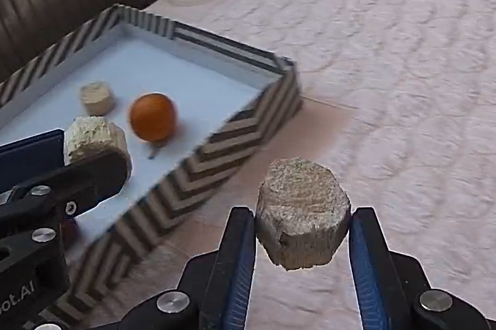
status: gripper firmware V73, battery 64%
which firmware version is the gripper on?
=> The gripper is on firmware V73.
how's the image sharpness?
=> a bit soft and grainy
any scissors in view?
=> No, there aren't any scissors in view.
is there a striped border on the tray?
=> yes, zigzag stripes
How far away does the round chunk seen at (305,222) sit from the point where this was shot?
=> around 11.1 centimetres
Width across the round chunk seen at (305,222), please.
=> around 2.7 centimetres
